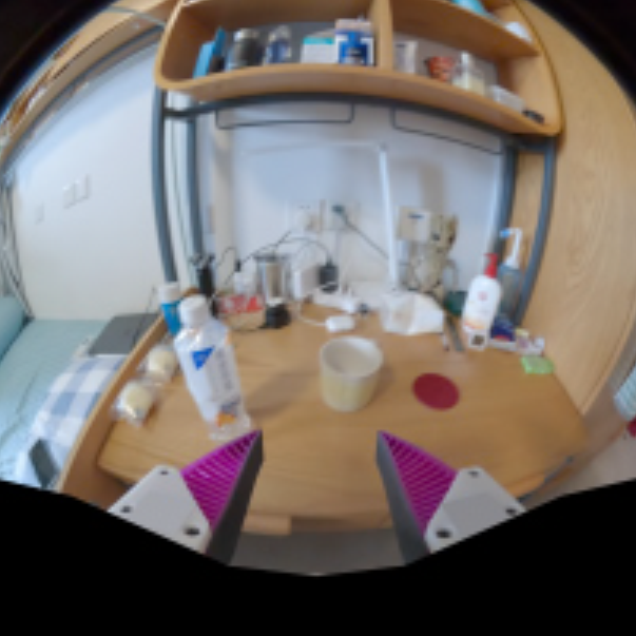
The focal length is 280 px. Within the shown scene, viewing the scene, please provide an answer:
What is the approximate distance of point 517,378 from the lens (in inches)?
18.77

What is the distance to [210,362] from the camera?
29.6 centimetres

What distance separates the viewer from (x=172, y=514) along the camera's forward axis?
61 mm

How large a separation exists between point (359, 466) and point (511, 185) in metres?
0.787

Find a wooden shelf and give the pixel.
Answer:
[359,83]

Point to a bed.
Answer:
[26,368]

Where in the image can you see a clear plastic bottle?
(210, 362)

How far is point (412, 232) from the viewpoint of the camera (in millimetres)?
665

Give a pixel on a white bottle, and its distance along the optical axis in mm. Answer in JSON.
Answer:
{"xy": [482, 299], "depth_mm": 530}

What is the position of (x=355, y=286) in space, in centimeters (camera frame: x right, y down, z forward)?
(10.7, -8.9, 77.0)

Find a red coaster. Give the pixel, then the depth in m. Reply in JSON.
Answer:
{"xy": [438, 387], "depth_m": 0.471}

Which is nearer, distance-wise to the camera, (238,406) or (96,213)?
(238,406)

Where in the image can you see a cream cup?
(349, 371)

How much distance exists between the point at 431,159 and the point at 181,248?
74.7 centimetres

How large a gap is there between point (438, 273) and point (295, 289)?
0.357 meters

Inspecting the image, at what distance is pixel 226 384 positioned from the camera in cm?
32.7

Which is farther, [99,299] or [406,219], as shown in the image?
[99,299]

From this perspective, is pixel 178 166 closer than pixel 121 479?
No

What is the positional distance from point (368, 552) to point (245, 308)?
31.55 inches

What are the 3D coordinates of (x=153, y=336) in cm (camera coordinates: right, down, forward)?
(-36.2, 4.0, 53.0)

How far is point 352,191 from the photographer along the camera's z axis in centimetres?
65.7

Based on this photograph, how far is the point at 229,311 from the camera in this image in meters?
0.671

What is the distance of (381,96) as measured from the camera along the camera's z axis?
0.424 metres
